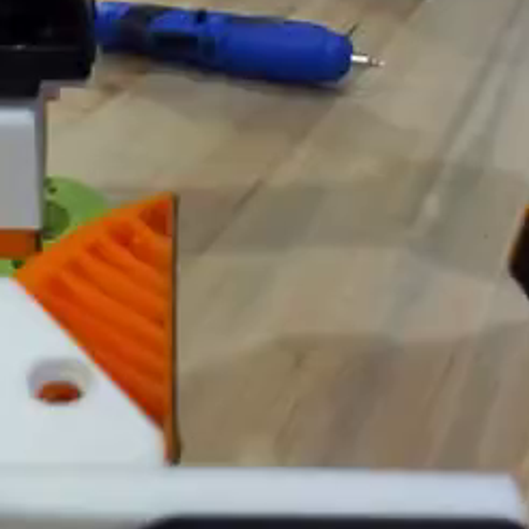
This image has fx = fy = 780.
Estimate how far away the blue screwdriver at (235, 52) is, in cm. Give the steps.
True size ≈ 4.3 cm
Endpoints: (233, 74), (241, 16)
Size in pixels = √((241 − 233)² + (74 − 16)²) = 59 px
Distance from the camera = focal length × true size ÷ size in pixels = 780 × 4.3 ÷ 59 = 56.8 cm
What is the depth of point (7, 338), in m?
0.141
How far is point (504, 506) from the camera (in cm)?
10.2
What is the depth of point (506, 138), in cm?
55.7
